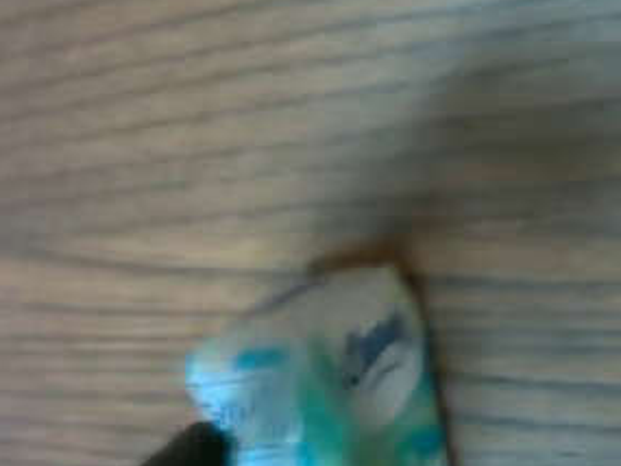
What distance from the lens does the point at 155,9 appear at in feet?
0.539

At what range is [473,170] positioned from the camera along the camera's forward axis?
0.482ft

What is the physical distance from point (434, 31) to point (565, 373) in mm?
79

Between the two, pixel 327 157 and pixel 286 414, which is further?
pixel 327 157

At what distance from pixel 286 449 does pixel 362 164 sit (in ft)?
0.234

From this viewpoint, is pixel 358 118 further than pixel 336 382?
Yes

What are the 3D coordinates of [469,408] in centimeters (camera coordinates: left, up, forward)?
(-3.6, -3.9, 15.6)

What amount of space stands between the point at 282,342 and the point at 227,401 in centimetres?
1.1

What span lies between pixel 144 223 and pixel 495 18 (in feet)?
0.302

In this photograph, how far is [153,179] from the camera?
0.171 m

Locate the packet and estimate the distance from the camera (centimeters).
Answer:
(338, 425), 11.1 centimeters

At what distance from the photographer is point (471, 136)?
0.146m

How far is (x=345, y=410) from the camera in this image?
0.115 metres

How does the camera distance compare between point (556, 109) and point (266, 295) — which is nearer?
point (556, 109)

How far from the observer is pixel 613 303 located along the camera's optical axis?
5.58 inches

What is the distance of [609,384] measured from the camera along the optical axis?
145 mm

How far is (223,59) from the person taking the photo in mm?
161

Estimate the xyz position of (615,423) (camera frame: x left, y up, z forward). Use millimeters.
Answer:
(-66, -42, 146)
